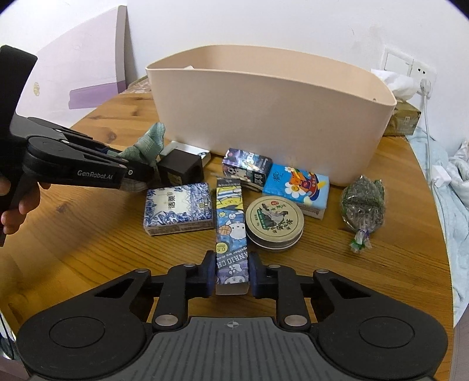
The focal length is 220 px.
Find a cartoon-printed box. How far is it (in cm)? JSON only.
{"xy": [232, 245], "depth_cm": 14.6}
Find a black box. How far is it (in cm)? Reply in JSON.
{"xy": [181, 167], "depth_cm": 21.7}
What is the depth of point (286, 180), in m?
0.216
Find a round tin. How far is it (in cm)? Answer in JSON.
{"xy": [274, 220], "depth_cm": 18.6}
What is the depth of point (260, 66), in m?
0.325
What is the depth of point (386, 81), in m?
0.288
